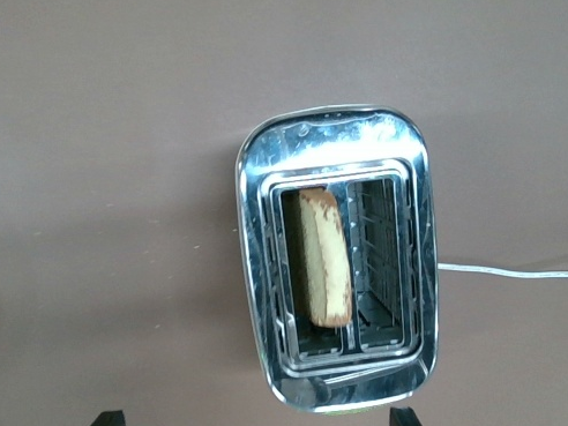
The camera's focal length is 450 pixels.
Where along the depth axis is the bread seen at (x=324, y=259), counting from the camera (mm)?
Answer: 314 millimeters.
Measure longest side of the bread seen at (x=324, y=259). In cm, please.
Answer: 10.3 centimeters.
